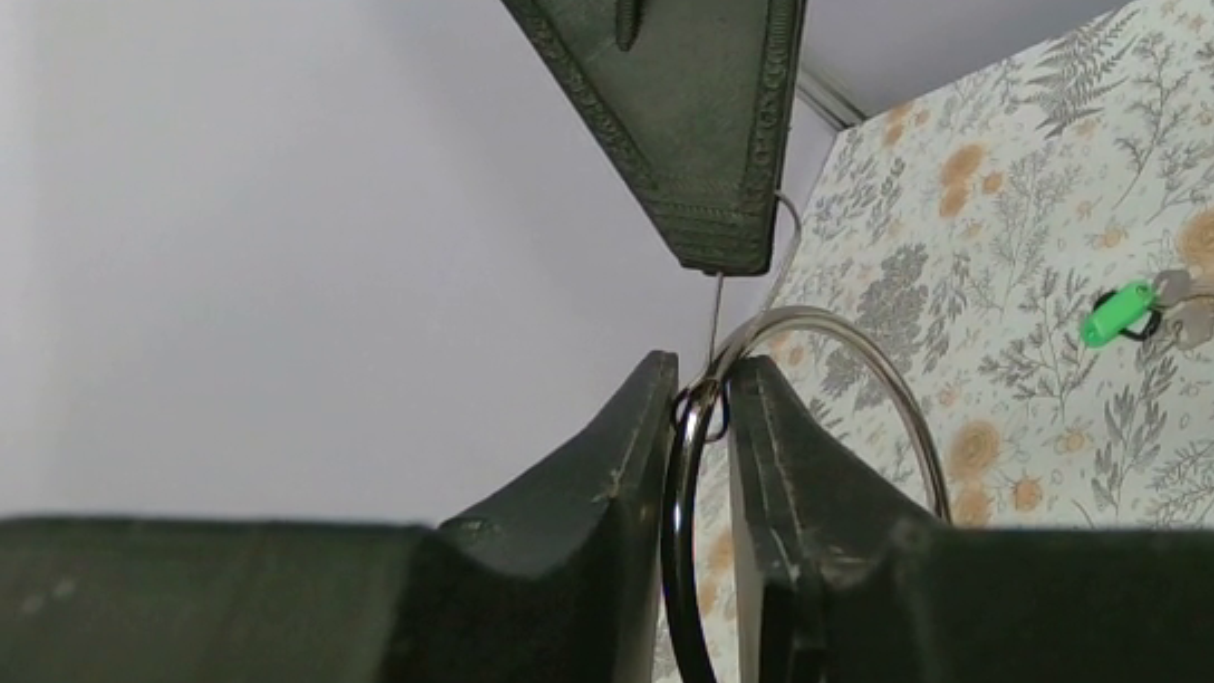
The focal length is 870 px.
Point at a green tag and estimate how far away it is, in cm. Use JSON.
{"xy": [1132, 302], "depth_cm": 48.3}
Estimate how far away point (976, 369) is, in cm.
56.4
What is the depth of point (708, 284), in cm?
87.9
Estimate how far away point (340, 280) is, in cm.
69.5
